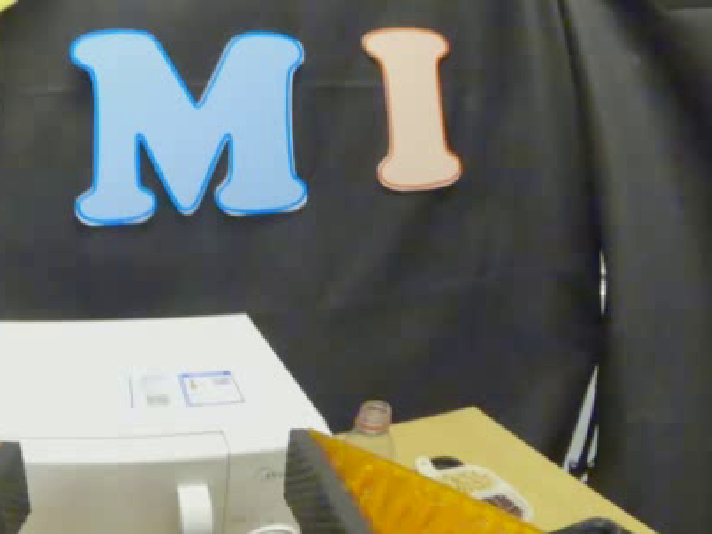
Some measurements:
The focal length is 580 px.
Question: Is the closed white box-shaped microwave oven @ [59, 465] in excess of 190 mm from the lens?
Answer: yes

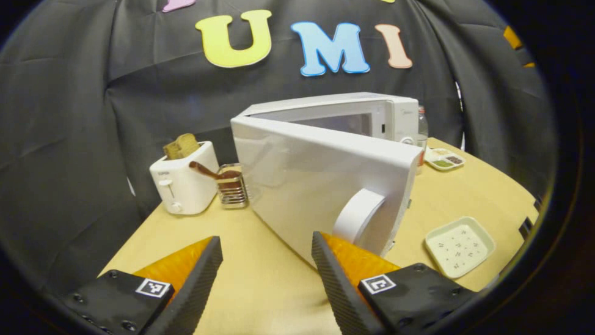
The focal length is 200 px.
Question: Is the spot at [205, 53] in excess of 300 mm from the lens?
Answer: yes

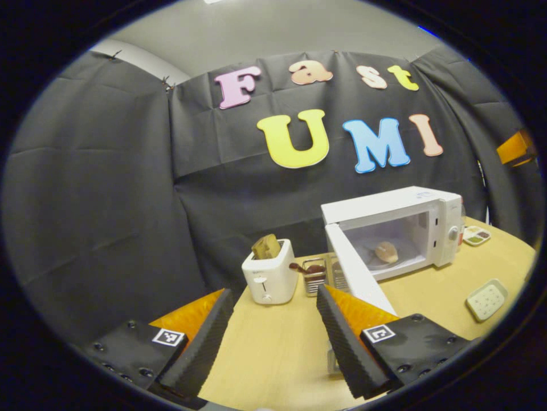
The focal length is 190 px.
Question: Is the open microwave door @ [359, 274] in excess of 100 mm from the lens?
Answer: yes

